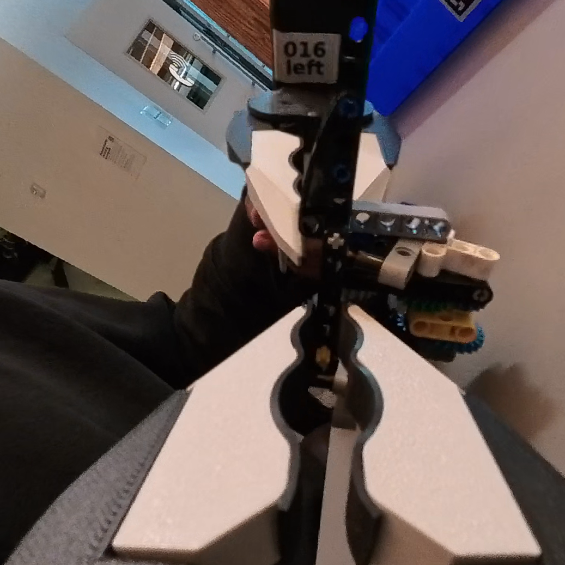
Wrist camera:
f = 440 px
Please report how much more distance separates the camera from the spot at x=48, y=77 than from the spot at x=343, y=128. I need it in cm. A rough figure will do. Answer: 387 centimetres.
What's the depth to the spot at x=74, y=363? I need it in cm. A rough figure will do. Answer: 33 centimetres.
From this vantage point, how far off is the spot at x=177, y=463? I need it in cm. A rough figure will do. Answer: 8 centimetres.
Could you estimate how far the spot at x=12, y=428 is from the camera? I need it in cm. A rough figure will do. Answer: 26 centimetres.
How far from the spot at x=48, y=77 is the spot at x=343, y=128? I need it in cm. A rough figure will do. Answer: 454 centimetres.
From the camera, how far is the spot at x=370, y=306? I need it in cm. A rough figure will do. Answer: 14 centimetres.
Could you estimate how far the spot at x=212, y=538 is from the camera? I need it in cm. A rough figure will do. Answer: 6 centimetres.
